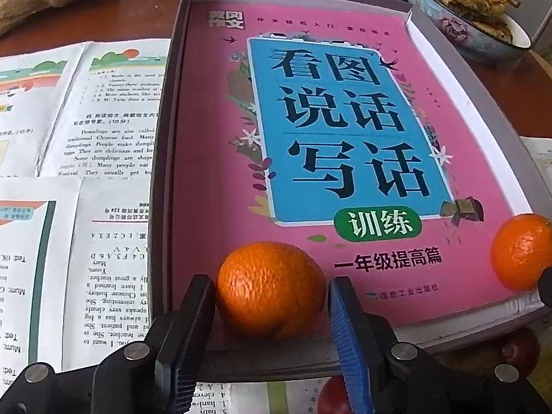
A gripper closing on the large fruit at (270, 286) needs an opening of about 3.6 centimeters.
The distance between the camera and the large fruit at (270, 286) comes out to 10.6 centimeters.
